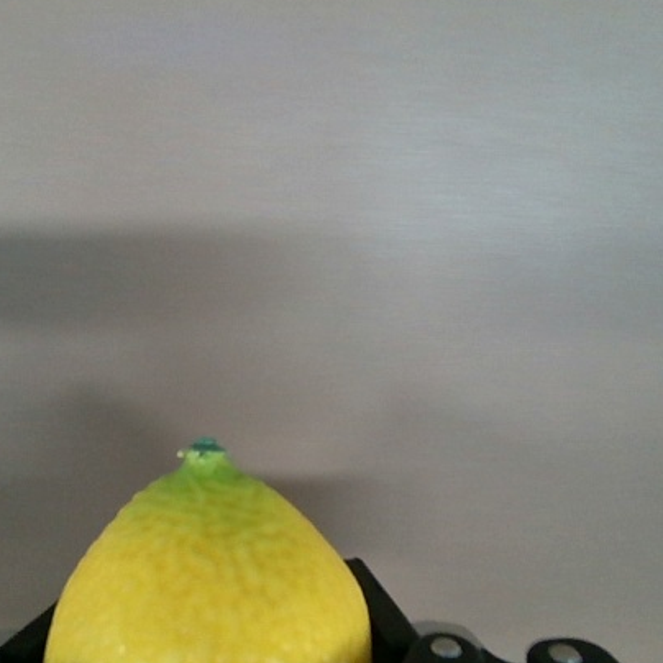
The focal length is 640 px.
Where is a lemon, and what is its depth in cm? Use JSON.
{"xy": [210, 617], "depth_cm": 9.7}
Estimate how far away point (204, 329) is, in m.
0.203
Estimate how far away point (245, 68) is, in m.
0.187
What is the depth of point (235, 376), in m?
0.206
